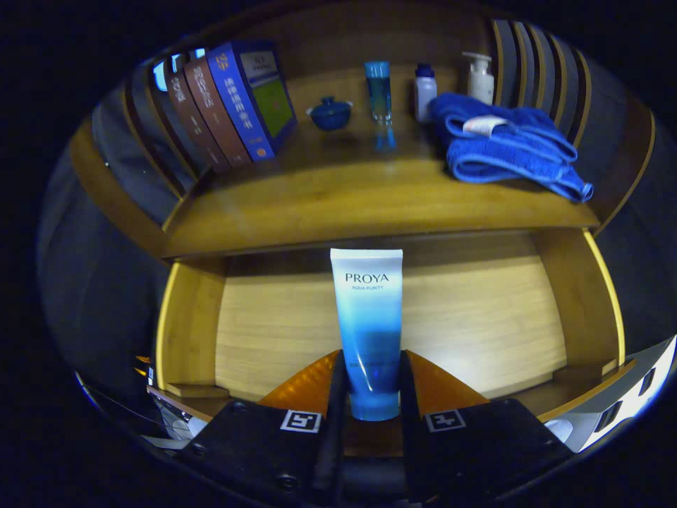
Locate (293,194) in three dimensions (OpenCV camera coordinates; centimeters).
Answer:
(-5.0, -7.4, 24.2)

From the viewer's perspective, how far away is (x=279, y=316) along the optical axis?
0.291m

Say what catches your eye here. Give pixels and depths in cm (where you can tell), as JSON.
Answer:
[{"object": "wooden countertop", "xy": [355, 201], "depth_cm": 21.3}, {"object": "tall blue bottle", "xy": [379, 101], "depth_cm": 28.2}, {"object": "small white bottle", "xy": [425, 92]}, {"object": "white-to-blue cosmetic tube", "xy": [367, 317]}, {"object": "pulled-out wooden drawer", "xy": [482, 317], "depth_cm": 22.0}, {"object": "folded blue towel", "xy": [507, 144], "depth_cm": 14.6}]

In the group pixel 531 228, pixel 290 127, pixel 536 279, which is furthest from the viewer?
pixel 290 127

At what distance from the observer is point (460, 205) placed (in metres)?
0.182

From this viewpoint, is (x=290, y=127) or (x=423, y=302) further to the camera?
(x=290, y=127)

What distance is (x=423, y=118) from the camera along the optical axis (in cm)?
29.0

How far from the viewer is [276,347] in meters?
0.266

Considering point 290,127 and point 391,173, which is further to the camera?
point 290,127

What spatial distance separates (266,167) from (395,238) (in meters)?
0.229

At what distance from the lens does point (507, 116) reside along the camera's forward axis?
15.8 centimetres

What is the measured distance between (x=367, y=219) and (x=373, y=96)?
0.260m

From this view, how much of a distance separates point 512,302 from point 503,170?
0.183 m

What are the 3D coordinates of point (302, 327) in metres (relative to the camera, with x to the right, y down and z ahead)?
(-0.048, 0.104, 0.276)

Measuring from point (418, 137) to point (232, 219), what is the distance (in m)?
0.271

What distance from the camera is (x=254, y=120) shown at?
0.255 metres

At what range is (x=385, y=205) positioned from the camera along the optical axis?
201 millimetres

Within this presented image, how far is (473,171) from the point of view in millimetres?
188
